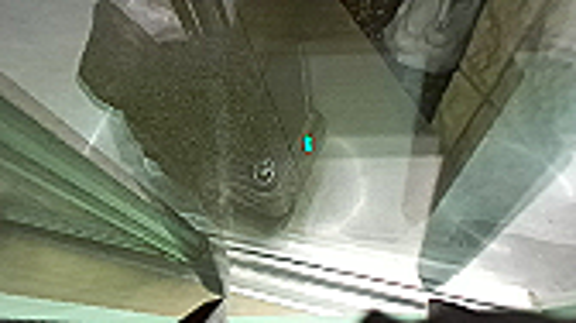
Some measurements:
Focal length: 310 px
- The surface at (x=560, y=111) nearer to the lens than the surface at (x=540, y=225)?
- Yes
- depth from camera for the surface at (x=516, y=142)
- 128 millimeters
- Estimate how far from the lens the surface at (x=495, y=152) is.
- 138 millimeters
